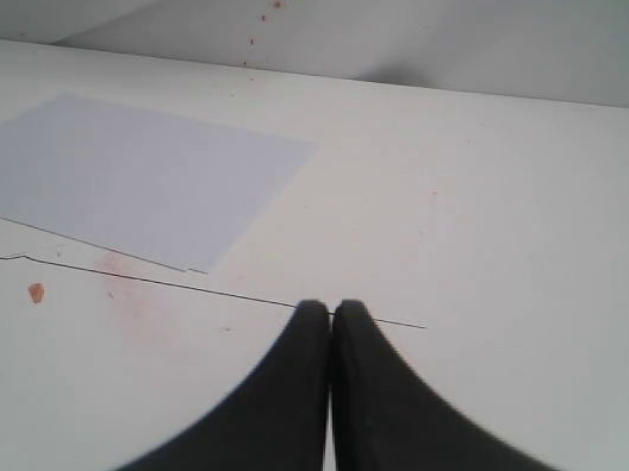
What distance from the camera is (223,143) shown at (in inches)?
22.17

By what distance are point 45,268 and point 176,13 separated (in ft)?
1.359

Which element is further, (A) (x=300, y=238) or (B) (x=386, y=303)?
(A) (x=300, y=238)

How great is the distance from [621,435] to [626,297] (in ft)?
0.382

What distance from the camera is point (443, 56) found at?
0.660m

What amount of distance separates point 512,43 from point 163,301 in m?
0.473

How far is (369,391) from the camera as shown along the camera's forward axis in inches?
3.20

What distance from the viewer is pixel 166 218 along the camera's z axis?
1.508ft

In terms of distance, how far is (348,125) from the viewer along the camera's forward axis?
60.0 cm

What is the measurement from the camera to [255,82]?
2.260ft

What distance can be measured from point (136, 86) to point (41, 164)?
18.7 centimetres

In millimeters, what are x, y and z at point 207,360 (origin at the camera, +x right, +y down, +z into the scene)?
(-62, 73, 346)

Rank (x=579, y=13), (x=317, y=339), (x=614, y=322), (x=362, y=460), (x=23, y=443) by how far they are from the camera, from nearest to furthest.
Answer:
(x=362, y=460), (x=317, y=339), (x=23, y=443), (x=614, y=322), (x=579, y=13)

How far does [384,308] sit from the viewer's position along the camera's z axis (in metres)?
0.383

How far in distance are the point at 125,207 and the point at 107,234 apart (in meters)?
0.037

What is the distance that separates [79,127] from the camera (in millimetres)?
582

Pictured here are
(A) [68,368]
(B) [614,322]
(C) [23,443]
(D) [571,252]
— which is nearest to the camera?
(C) [23,443]

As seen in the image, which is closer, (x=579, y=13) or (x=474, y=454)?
(x=474, y=454)

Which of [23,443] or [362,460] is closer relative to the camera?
[362,460]

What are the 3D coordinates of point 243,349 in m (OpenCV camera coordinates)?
(-0.042, 0.068, 0.354)

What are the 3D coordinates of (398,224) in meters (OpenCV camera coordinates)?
(0.066, -0.009, 0.460)

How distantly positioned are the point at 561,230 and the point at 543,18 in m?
0.274

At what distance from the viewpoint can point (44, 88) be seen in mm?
660
